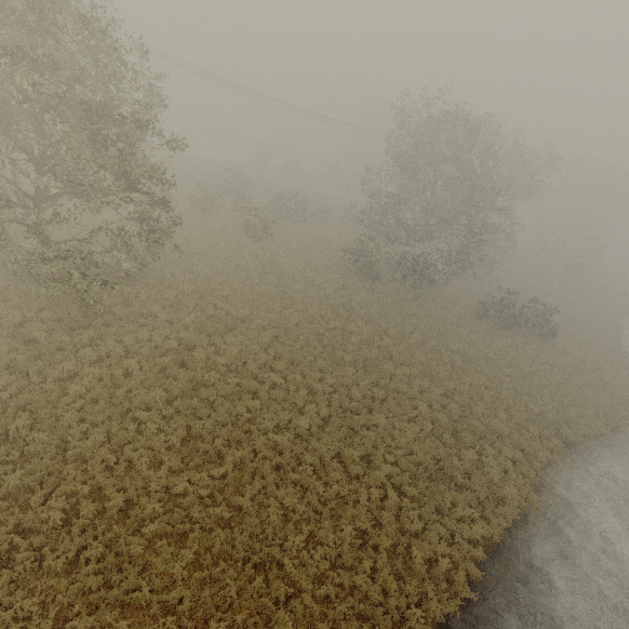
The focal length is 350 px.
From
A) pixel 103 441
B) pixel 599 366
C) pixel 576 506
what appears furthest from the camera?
pixel 599 366

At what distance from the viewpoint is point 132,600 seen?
9.23m

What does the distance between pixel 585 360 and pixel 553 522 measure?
1995 cm

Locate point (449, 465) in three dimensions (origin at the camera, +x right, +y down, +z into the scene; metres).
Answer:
(6.13, 6.83, 15.61)

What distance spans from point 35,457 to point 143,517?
12.8ft

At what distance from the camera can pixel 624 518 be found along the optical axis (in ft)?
54.1

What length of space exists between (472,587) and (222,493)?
9.24 meters

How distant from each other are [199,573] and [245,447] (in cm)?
424

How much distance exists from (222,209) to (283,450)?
27.1 m

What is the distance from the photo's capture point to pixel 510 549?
13423 millimetres

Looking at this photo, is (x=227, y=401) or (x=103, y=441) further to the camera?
(x=227, y=401)

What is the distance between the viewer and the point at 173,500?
11.7 metres

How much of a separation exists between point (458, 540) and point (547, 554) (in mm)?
4059

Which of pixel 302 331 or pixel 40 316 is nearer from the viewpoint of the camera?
pixel 40 316

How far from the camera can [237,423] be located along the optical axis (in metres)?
14.8

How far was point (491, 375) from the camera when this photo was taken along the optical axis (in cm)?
2313

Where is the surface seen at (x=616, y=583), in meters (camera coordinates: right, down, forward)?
(12.08, 10.72, 13.58)

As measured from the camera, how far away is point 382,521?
12827 millimetres

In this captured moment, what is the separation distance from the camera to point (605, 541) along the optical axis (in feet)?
49.4

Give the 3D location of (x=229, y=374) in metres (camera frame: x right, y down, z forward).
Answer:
(-4.00, 2.82, 16.55)

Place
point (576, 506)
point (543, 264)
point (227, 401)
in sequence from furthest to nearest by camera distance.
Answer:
point (543, 264), point (576, 506), point (227, 401)

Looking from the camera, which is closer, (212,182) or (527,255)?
(212,182)

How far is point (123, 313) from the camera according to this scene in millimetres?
18315
